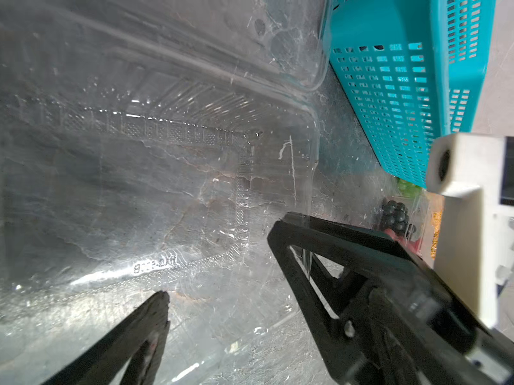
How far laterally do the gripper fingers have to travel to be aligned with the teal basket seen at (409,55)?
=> right by 10.5 centimetres
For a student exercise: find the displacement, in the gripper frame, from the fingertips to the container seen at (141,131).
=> left by 7.1 centimetres; up by 5.9 centimetres; forward by 5.6 centimetres
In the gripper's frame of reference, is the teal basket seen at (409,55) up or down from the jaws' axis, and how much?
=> up by 9.6 centimetres
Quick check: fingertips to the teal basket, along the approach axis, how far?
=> 12.4 centimetres
